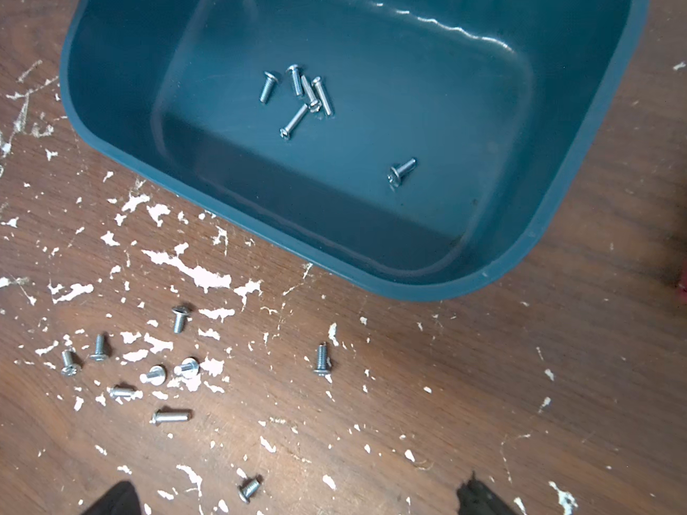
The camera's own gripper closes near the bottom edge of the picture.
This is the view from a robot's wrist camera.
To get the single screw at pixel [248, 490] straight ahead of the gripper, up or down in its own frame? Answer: Move down.
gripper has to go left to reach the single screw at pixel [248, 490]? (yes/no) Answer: yes
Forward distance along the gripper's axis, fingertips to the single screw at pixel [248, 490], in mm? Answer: Around 78 mm forward.
